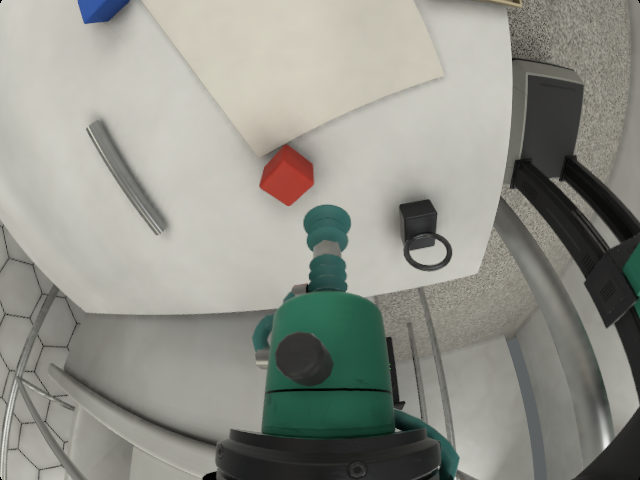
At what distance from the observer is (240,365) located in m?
0.539

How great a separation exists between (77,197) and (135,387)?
0.682 metres

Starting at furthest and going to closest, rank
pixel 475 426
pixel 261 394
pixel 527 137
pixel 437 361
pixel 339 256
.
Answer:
pixel 475 426, pixel 437 361, pixel 527 137, pixel 261 394, pixel 339 256

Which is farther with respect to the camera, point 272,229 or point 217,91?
point 272,229

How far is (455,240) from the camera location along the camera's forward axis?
277 millimetres

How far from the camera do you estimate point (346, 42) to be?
5.30 inches

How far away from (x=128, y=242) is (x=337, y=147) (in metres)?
0.334

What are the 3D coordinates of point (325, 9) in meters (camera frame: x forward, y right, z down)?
(0.116, 0.004, -0.166)

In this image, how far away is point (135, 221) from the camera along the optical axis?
259 mm

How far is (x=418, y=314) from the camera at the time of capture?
200.3cm

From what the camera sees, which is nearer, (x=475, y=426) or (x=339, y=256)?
(x=339, y=256)

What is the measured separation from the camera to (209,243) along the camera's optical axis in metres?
0.286

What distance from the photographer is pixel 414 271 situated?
320 mm

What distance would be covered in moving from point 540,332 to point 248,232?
366.7cm

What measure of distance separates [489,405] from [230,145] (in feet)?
12.353

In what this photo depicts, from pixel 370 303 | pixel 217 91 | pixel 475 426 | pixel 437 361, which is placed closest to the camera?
pixel 370 303

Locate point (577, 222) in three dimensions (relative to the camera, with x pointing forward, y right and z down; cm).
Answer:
(43.1, 79.6, -5.4)

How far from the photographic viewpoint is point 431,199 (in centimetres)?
23.6

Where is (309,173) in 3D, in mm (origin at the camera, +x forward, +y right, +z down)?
(192, -9, -55)

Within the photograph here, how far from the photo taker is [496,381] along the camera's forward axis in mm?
2264

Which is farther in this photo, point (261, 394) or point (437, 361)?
point (437, 361)

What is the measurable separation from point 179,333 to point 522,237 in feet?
3.056

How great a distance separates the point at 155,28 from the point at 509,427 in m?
4.040
